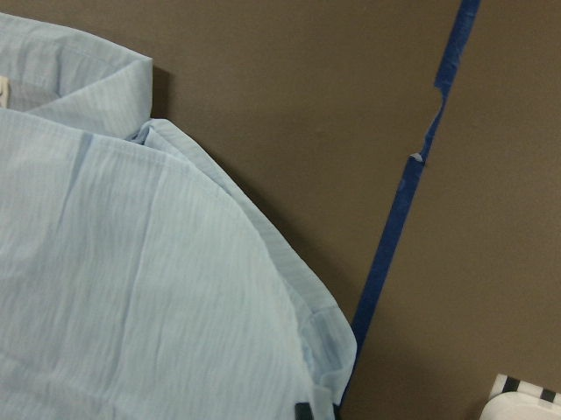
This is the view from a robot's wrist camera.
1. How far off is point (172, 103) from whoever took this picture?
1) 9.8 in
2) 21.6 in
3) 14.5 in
1
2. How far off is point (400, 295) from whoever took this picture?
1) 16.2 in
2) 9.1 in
2
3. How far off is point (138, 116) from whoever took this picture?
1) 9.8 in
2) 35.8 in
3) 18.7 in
1
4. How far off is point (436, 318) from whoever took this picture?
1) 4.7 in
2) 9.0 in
2
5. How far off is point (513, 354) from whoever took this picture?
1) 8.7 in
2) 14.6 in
1
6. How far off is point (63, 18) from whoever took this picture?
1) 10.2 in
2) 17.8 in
1
